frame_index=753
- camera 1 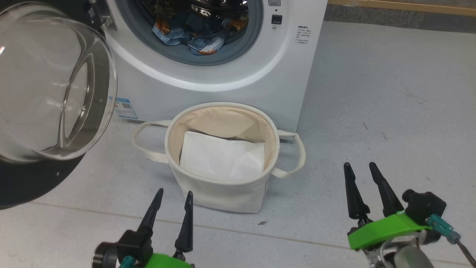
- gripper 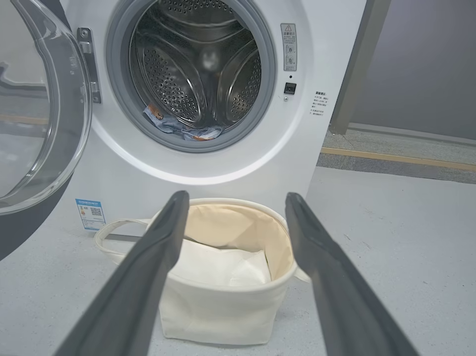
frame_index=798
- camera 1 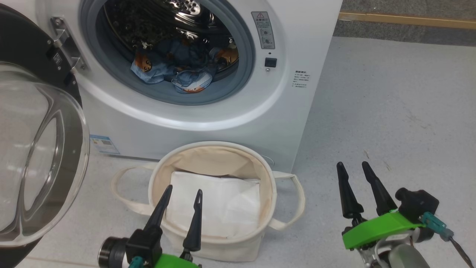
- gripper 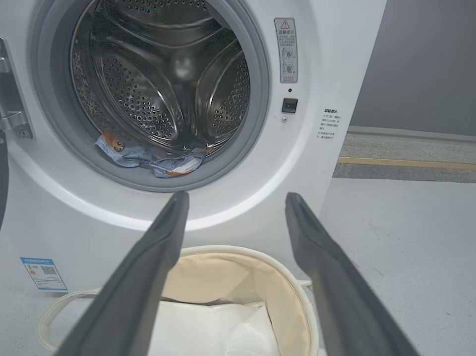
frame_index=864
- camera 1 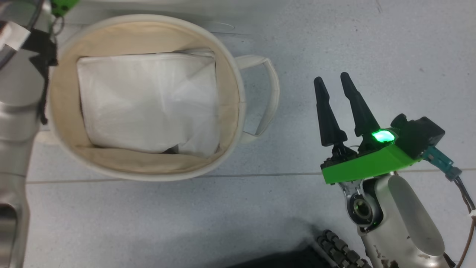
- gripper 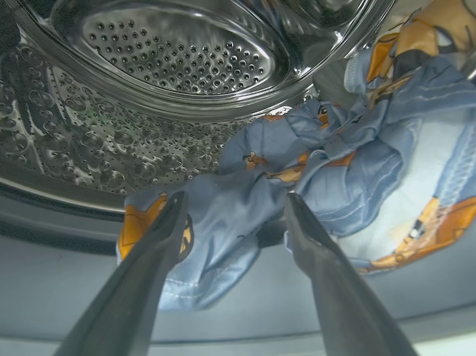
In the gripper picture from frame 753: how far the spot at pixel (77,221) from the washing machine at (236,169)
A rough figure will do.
0.5 m
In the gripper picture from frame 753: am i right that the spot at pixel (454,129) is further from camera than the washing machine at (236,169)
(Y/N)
Y
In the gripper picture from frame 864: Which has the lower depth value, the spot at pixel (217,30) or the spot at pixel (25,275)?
the spot at pixel (25,275)
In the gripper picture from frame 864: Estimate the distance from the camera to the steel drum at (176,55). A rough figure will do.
0.3 m
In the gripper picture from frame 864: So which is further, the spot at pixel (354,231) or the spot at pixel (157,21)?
the spot at pixel (157,21)
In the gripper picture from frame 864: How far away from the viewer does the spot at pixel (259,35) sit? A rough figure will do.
0.3 m
